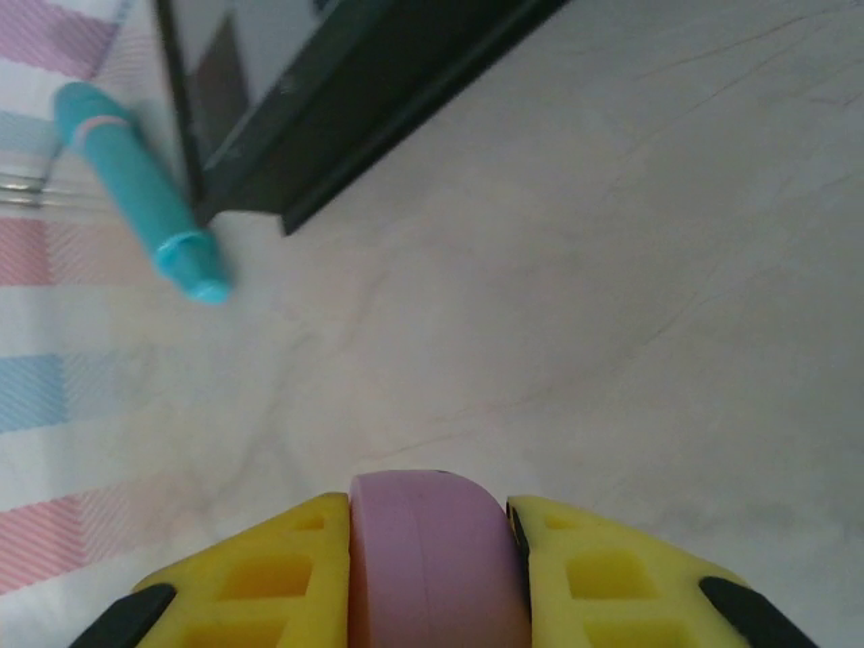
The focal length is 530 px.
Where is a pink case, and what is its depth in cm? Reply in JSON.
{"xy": [435, 564], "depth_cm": 6.6}
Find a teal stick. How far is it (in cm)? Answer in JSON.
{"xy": [137, 182], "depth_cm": 30.0}
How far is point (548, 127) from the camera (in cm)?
14.3
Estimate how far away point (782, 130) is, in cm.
10.6
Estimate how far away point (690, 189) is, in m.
0.119
